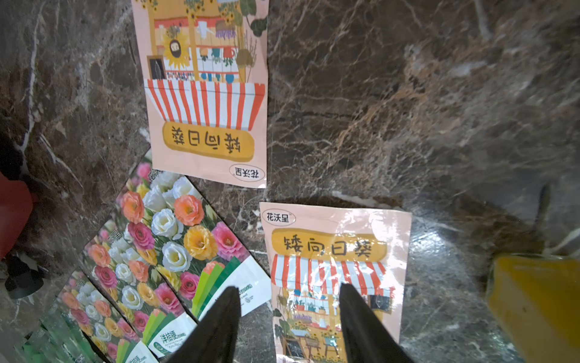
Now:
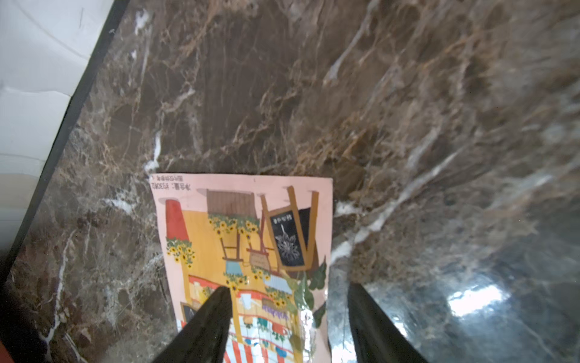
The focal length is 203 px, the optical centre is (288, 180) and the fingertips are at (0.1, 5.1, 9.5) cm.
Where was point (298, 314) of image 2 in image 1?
[243, 24]
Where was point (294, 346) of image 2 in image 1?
[240, 63]
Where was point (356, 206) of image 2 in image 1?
out of view
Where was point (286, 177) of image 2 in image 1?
out of view
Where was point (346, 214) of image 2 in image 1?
out of view
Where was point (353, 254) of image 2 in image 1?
out of view
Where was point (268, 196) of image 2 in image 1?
out of view
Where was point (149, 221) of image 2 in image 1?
out of view
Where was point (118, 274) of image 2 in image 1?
[89, 45]
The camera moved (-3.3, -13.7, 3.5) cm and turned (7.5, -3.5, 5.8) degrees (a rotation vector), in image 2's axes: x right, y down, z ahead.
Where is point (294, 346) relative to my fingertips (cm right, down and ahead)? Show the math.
In image 1: (240, 63)
Lens distortion: small, but non-square pixels can throw off triangulation
Depth by eye ≈ 11.7 cm
Right of the camera ≈ 0.3 cm
Down from the camera ≈ 8.9 cm
From the fingertips = (right, down, depth) − fingertips = (0.3, 8.9, 11.7) − (0.1, 5.1, 9.5) = (0.2, 3.8, 2.2) cm
Would the fingertips close on that exact spot? no
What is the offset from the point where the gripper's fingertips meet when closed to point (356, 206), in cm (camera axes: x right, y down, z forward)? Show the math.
In image 1: out of view, so can't triangulate
Depth by eye ≈ 9.3 cm
Right of the camera = (x − centre x) × depth / focal length = (356 − 288) × 9.3 / 203 = 3.1 cm
Down from the camera = (y − centre y) × depth / focal length = (206 − 180) × 9.3 / 203 = 1.2 cm
From the fingertips = (right, down, depth) − fingertips = (3.1, 1.2, 9.3) − (0.1, 5.1, 9.5) = (3.0, -3.9, -0.2) cm
Would the fingertips close on that exact spot? no
